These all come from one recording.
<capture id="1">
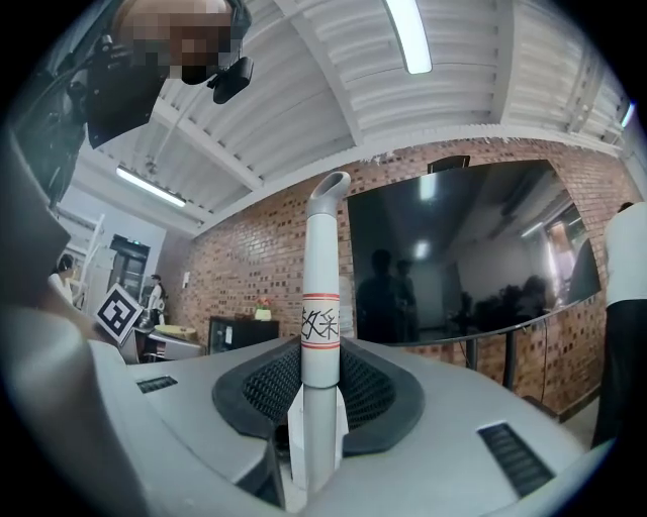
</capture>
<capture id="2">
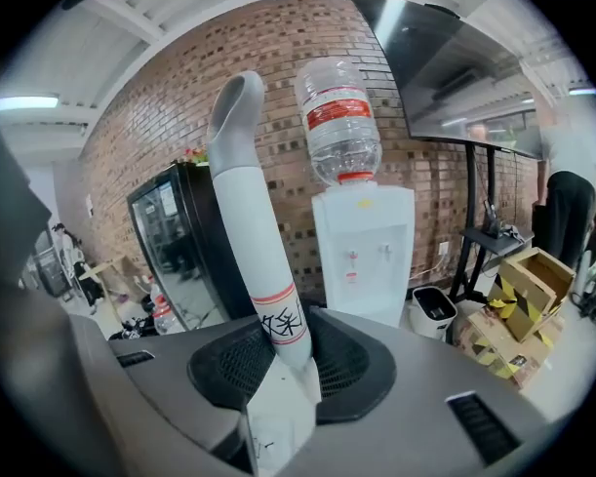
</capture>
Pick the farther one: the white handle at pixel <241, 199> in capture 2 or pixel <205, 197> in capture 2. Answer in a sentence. I'd go with pixel <205, 197> in capture 2.
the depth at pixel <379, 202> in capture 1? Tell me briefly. Roughly 0.70 m.
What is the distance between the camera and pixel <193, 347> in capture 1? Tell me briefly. 0.20 m, roughly.
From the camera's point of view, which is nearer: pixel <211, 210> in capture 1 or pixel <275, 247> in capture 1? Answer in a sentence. Pixel <275, 247> in capture 1 is in front.
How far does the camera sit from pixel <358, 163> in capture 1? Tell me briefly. 1.37 m.
